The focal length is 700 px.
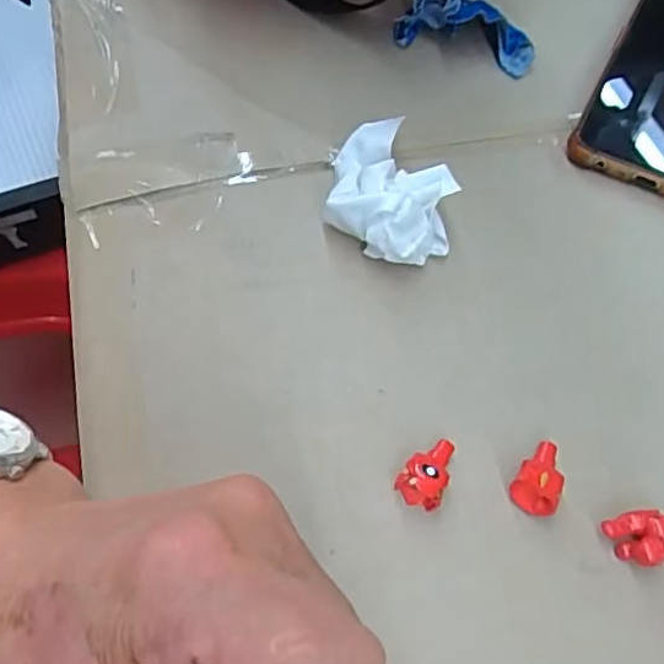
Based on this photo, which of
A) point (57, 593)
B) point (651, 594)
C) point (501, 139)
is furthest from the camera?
point (501, 139)

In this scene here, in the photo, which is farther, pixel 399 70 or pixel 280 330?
pixel 399 70

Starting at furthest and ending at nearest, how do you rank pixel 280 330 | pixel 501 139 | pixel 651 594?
pixel 501 139
pixel 280 330
pixel 651 594

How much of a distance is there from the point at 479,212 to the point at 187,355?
0.145m

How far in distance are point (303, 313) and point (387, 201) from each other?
5.6 centimetres

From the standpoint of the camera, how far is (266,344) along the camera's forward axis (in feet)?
0.920

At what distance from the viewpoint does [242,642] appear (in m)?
0.145

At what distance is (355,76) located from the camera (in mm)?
354

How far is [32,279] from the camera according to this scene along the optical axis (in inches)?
23.67

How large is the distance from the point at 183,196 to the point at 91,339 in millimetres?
78

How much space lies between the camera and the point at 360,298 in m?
0.292

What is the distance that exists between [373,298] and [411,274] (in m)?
0.021

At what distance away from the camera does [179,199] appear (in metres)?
0.314

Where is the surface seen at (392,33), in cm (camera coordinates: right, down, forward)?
(3.3, -16.1, 37.6)

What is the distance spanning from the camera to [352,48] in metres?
0.370

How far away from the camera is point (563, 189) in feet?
1.083

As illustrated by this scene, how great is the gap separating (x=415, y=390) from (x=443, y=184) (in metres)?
0.087

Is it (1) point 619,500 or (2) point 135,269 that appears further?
(2) point 135,269

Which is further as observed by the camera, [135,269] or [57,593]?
[135,269]

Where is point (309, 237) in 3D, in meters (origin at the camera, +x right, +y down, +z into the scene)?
(-0.010, -0.041, 0.303)

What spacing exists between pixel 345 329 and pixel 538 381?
7.9 cm

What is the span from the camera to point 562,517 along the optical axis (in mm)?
255

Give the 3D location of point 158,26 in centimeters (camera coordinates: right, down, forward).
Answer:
(-9.2, -16.2, 36.6)
